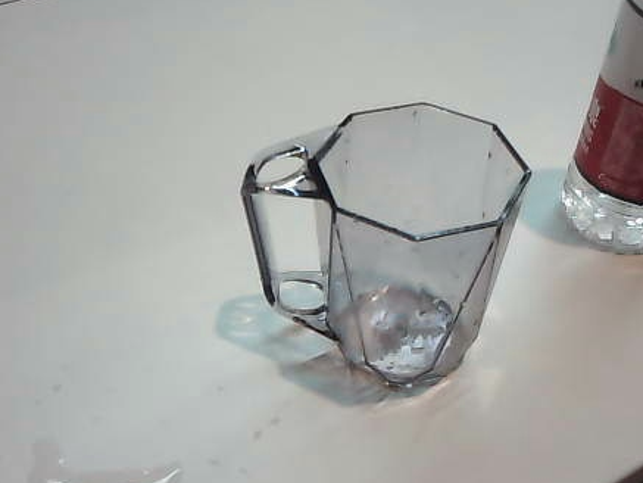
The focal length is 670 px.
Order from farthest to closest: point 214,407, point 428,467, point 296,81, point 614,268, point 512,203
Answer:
1. point 296,81
2. point 614,268
3. point 214,407
4. point 428,467
5. point 512,203

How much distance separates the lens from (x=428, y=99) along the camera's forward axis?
46.1cm

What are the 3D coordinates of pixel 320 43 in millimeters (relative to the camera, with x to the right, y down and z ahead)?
(-1, -150, 515)

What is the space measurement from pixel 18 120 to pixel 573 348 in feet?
1.20

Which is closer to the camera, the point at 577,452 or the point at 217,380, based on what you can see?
the point at 577,452

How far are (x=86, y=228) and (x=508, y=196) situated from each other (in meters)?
0.23

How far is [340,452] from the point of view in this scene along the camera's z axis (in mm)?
274

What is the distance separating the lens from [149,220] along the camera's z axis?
1.238ft

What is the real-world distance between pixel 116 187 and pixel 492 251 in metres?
0.24

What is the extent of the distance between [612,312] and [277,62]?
0.30 meters

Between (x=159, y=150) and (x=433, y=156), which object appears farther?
(x=159, y=150)

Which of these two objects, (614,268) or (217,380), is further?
(614,268)

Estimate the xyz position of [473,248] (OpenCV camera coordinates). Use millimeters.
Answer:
(56, 2, 243)

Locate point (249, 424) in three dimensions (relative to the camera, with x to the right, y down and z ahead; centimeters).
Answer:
(-3.1, 7.8, 28.4)

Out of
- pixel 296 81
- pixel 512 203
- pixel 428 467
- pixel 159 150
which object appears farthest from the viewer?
pixel 296 81

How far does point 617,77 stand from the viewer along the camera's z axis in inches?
11.92

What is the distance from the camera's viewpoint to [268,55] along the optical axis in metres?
0.50

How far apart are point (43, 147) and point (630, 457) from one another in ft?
1.20

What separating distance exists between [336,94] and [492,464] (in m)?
0.28

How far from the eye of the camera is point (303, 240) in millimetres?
364

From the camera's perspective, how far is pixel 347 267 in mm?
262

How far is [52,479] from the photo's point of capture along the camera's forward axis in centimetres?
26.9

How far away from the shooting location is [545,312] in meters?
0.33
